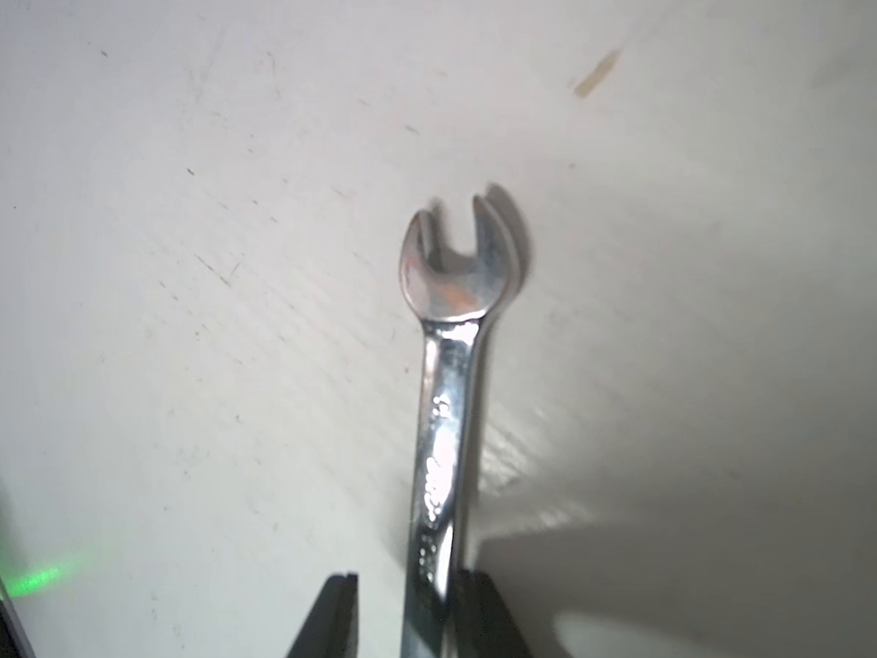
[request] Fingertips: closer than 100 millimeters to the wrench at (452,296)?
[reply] yes
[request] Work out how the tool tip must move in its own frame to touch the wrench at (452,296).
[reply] 9 millimeters right, 52 millimeters up, 17 millimeters forward
